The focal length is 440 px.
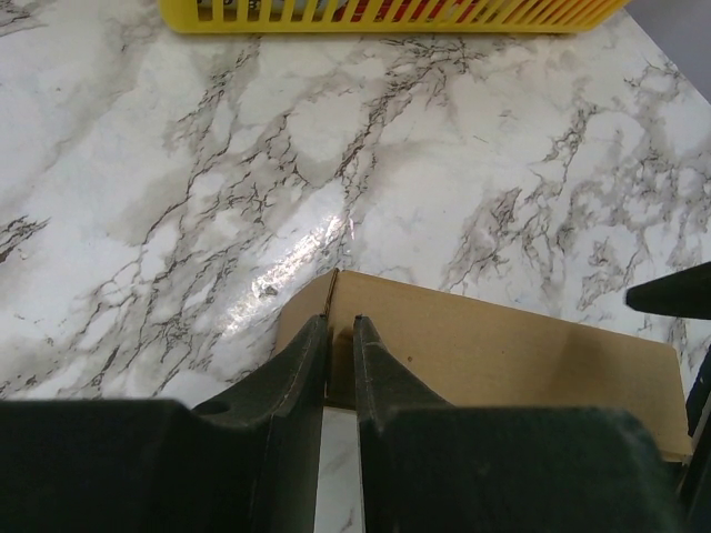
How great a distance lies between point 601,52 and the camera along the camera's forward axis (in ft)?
1.388

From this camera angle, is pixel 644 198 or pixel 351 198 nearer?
pixel 351 198

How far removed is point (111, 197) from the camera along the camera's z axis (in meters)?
0.231

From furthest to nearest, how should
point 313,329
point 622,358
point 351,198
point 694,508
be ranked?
1. point 694,508
2. point 351,198
3. point 622,358
4. point 313,329

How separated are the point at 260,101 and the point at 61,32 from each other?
0.378 ft

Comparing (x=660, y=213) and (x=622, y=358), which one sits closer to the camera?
(x=622, y=358)

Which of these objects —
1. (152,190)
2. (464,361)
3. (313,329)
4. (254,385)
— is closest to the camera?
(254,385)

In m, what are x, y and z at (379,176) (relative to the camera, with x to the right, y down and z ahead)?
(0.014, -0.065, 0.293)

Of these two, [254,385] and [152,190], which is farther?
[152,190]

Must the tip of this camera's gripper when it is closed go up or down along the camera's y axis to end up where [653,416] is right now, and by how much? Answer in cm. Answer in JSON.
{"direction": "down", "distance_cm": 4.5}

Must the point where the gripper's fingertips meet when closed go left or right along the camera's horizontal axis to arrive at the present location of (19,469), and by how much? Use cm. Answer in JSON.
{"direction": "left", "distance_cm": 1.8}

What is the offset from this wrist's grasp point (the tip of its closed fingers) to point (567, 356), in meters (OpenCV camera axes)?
(0.094, 0.017, 0.033)

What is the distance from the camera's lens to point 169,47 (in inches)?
10.52

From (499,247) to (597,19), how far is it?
0.248m

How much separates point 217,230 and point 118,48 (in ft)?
0.415

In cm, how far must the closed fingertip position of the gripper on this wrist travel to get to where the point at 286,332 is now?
8.0

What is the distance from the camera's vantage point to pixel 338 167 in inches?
11.19

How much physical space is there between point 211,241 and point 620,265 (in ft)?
1.024

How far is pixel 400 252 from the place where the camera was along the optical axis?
28.2 centimetres

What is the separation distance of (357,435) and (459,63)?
0.293 meters

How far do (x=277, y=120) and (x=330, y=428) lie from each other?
191 millimetres

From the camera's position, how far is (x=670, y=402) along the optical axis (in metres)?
0.195

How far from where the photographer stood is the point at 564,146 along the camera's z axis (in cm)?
36.6

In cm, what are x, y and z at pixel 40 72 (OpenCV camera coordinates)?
(-17.5, -10.9, 23.7)

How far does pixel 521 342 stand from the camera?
17.7cm

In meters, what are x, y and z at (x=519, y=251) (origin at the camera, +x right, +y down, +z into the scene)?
(0.117, -0.015, 0.316)

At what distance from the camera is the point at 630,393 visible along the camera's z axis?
0.615 ft
